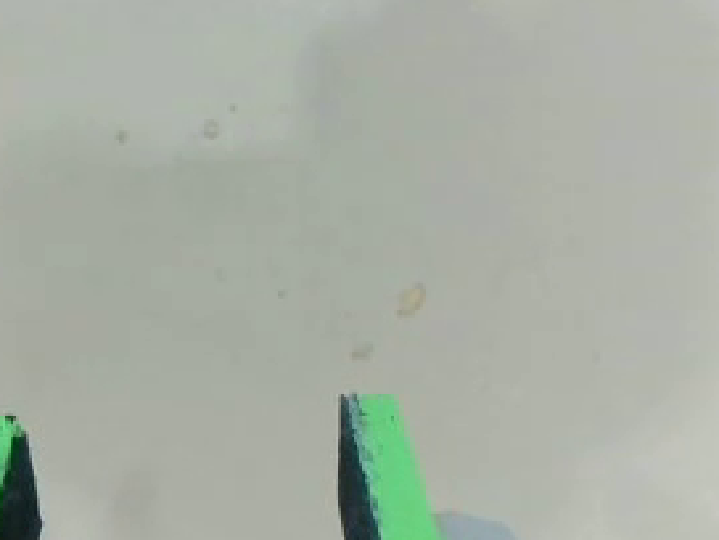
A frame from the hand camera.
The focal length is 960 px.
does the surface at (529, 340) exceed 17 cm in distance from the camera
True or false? true
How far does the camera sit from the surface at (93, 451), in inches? Close to 12.3 in.
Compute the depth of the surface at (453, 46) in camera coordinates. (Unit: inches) It's about 10.6 in away.
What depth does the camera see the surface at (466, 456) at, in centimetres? Depth: 32.0 cm.
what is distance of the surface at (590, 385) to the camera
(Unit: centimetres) 31.2 cm, roughly.
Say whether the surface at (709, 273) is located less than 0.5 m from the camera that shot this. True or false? true
